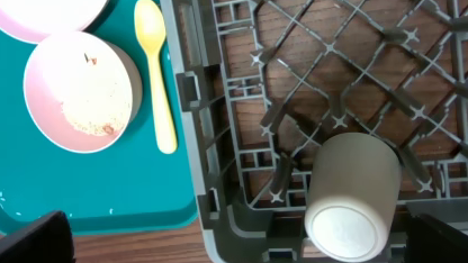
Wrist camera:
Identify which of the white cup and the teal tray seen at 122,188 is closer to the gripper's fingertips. the white cup
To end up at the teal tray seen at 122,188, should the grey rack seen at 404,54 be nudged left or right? left
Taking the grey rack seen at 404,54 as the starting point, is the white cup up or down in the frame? down
